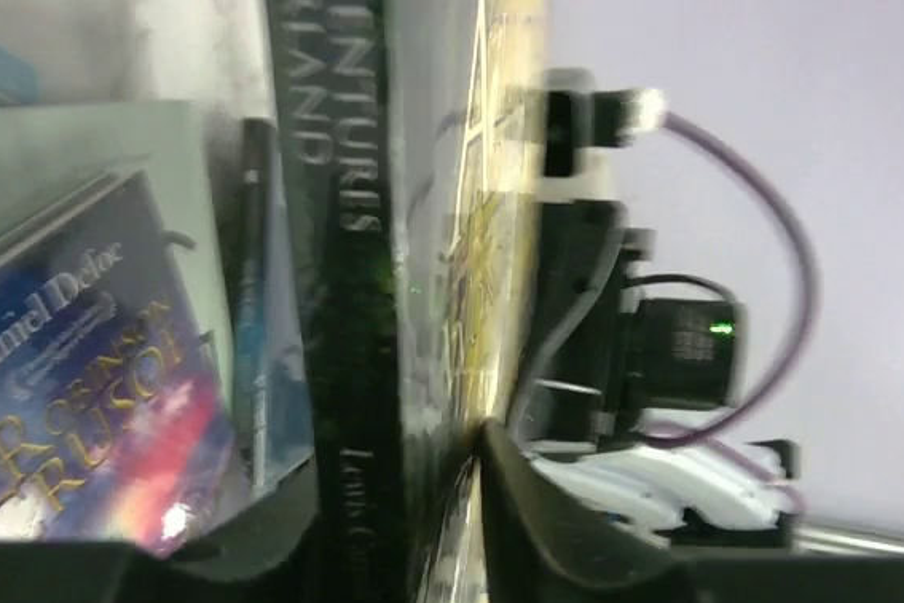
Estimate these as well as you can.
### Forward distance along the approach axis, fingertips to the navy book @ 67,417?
Around 37 mm.

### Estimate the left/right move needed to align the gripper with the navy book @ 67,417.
Left 122 mm.

